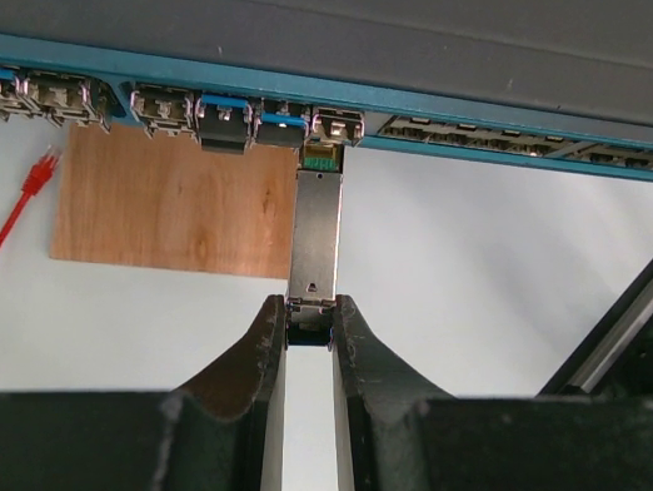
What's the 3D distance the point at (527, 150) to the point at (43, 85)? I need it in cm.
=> 14.1
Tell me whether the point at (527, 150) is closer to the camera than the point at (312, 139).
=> No
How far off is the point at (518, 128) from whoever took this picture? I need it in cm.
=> 12.9
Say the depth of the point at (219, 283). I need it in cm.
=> 40.4
